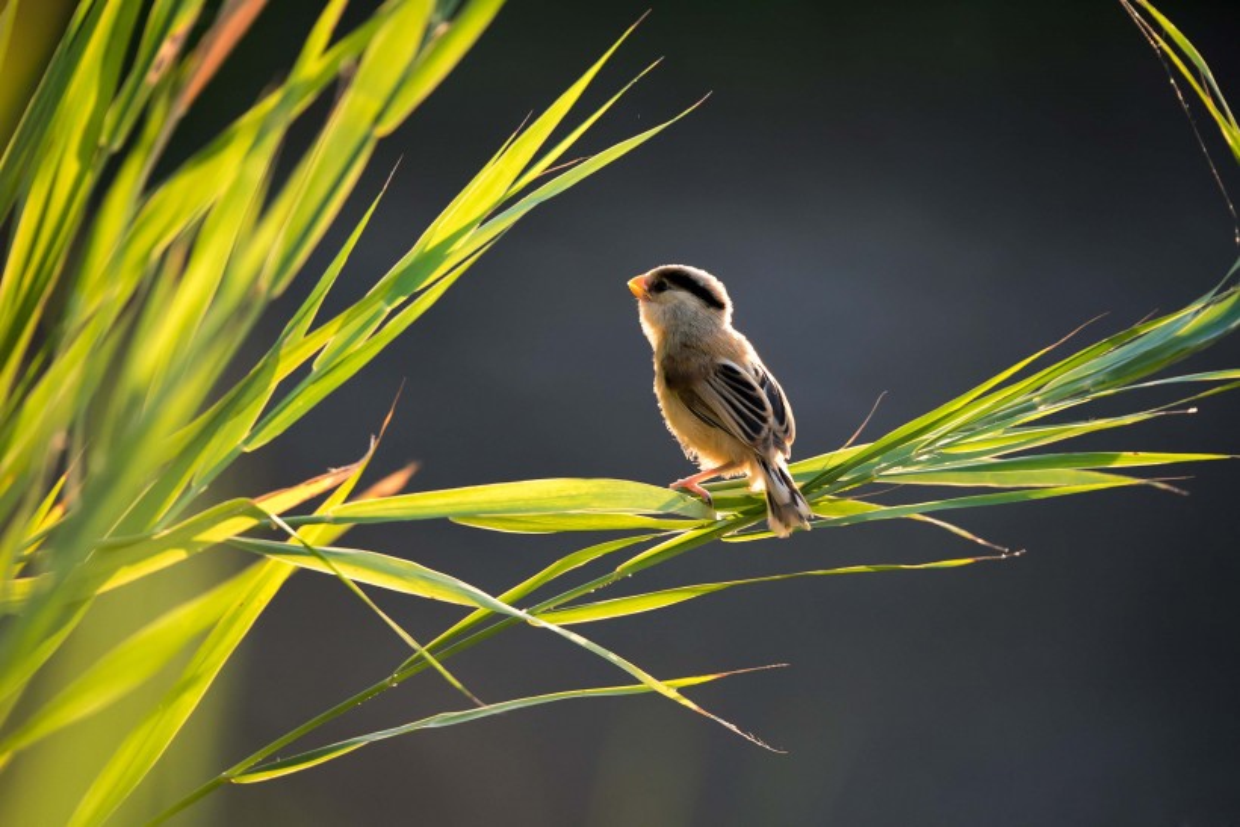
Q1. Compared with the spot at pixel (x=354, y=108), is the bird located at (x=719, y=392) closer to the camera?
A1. Nope.

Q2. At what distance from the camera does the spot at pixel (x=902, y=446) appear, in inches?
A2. 18.4 in.

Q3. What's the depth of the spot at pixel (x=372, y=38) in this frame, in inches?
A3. 14.2 in.

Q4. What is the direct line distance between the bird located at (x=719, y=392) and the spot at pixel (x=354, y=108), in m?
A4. 0.330 m.

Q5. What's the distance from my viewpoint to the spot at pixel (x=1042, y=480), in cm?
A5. 46.9 cm.

